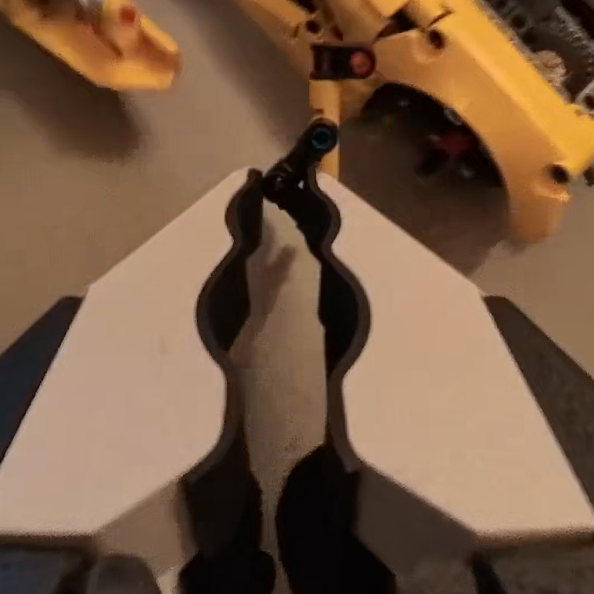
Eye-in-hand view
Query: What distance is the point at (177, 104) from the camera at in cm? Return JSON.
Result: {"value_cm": 18.2}
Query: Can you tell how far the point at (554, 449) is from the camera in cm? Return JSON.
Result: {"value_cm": 7.4}
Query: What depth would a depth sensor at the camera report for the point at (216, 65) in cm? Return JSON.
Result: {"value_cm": 18.9}
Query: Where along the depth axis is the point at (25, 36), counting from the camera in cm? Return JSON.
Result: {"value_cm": 17.3}
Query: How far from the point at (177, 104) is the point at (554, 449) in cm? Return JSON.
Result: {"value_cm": 14.8}
